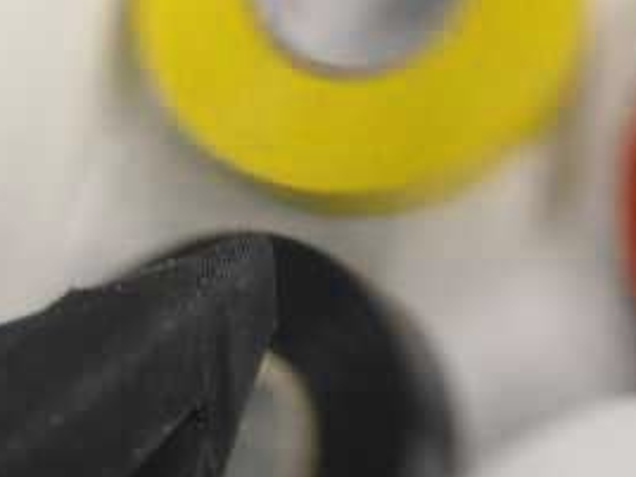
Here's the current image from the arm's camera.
How far away does the surface at (383, 416) sit from the point where this was shot, in millimeters? Roughly is fine. -> 215mm
Guess how far the surface at (501, 290) is from the lens. [millimeters] Roughly is fine. -> 246mm
Please compute the straight-line distance between the surface at (630, 262) and the surface at (41, 103). [millimeters] Roughly is fine. -> 101mm
Which is closer to the camera if you compare the surface at (91, 100) and the surface at (630, 262)? -> The surface at (630, 262)
hey which is further back, the surface at (295, 449) or the surface at (41, 103) -> The surface at (41, 103)
What's the range from the camera to the surface at (485, 3), in millimeters? Roughly is fine. -> 236mm
Distance, the surface at (91, 100) to the surface at (383, 416), in millimeters? Roughly is fine. -> 84mm
